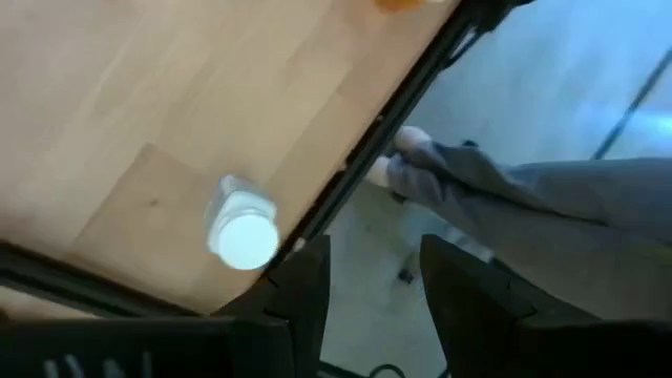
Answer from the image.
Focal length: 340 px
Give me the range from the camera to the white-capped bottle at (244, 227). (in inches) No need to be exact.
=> 9 in
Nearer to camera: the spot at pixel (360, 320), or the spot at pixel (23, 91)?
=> the spot at pixel (23, 91)
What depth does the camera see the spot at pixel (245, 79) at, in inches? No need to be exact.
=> 11 in
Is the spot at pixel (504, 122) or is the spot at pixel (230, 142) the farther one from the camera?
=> the spot at pixel (504, 122)
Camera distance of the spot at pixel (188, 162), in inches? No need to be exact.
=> 11 in
